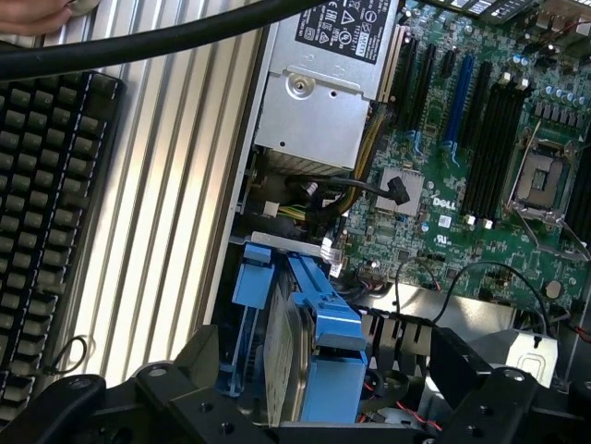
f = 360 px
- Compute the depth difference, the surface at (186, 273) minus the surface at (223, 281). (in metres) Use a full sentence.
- The distance from the camera to the surface at (186, 273) minus the distance to the surface at (223, 281) comes out to 0.147 m.
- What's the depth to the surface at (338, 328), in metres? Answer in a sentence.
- From the viewpoint of this photo, the surface at (338, 328) is 0.142 m away.
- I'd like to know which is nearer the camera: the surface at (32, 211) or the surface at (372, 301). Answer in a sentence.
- For the surface at (32, 211) versus the surface at (372, 301), closer to the camera is the surface at (32, 211).
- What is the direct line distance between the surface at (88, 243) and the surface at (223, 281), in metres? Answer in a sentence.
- The 3D distance between the surface at (88, 243) and the surface at (223, 281) comes to 0.213 m.
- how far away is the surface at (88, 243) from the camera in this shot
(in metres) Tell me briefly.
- The surface at (88, 243) is at a depth of 0.367 m.
